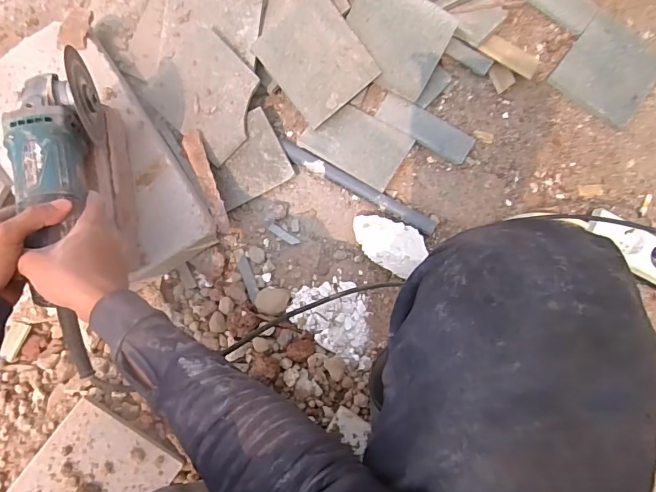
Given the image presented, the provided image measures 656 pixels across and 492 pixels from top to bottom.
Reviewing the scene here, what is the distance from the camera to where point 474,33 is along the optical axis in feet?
2.119

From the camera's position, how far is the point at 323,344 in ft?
1.920

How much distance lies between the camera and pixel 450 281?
0.650 feet

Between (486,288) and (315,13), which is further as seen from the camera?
(315,13)

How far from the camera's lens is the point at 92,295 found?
1.154ft

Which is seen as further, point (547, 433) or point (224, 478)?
point (224, 478)

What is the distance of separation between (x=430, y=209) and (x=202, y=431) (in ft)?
1.501

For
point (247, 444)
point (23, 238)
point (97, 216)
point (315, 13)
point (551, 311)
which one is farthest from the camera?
point (315, 13)

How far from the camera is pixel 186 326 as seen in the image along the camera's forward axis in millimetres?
601

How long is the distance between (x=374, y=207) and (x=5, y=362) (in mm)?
562

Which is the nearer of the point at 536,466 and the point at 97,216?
the point at 536,466

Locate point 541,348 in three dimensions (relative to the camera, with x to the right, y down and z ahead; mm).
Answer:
(89, 43, 175)

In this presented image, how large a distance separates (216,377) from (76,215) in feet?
0.740

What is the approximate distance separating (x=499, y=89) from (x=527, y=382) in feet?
1.990

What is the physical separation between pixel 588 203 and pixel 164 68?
66.3 cm

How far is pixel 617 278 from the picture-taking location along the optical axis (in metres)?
0.188

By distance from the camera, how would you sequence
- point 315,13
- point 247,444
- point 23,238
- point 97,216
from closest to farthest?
1. point 247,444
2. point 23,238
3. point 97,216
4. point 315,13

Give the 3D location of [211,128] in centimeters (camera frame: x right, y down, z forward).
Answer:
(-17.1, -17.2, 61.8)

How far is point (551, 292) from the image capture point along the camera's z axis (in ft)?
0.581

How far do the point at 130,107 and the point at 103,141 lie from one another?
101 millimetres

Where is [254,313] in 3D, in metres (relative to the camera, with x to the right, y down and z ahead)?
(-0.103, 0.095, 0.583)

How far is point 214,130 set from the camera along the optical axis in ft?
2.029

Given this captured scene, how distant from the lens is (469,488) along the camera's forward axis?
0.204m
